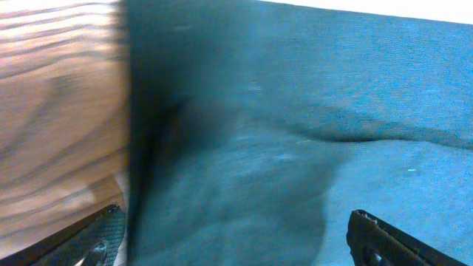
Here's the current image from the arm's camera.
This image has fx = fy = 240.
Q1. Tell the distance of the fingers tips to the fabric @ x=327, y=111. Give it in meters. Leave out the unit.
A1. 0.065

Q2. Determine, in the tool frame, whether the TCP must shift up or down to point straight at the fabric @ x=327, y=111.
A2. up

